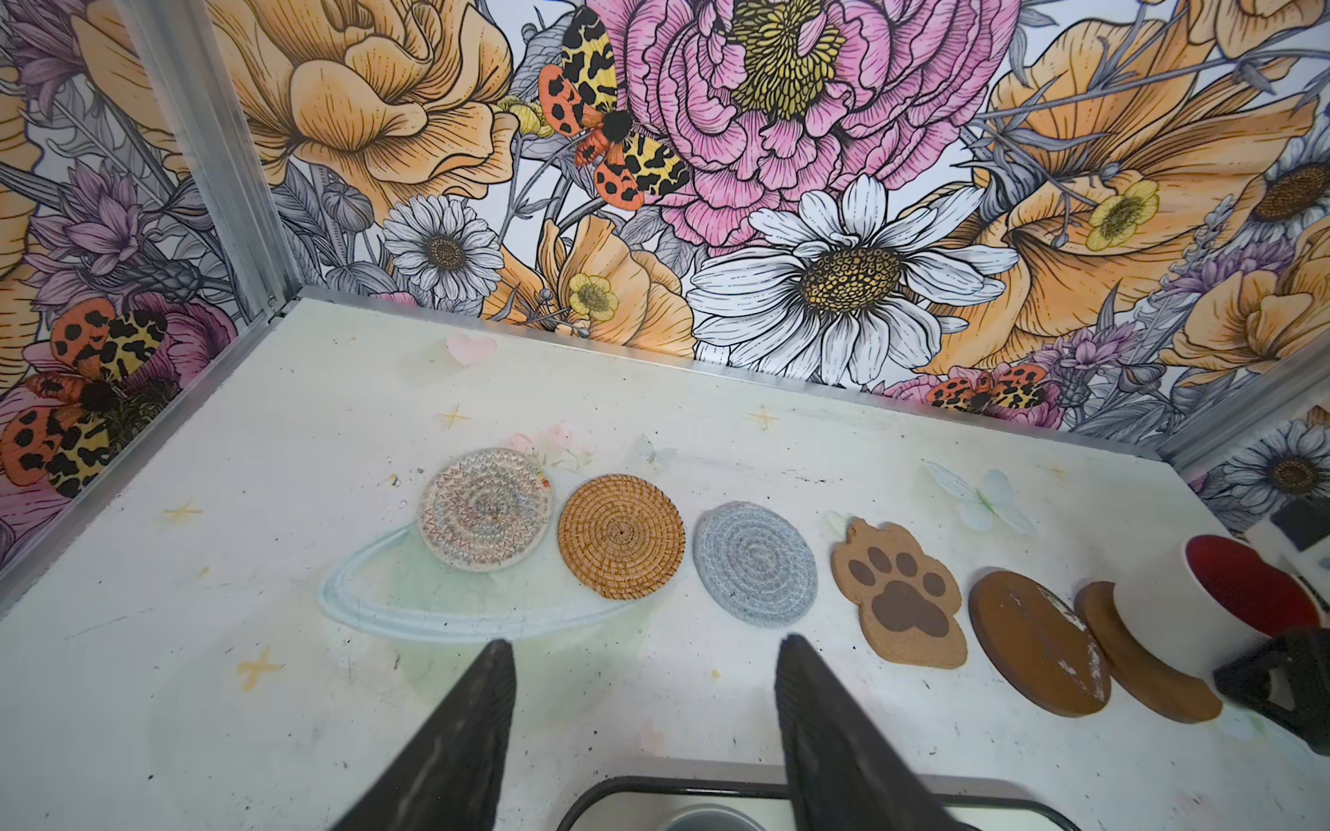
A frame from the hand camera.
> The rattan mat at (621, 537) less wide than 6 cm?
no
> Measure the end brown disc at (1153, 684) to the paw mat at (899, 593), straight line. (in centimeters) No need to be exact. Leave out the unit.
22
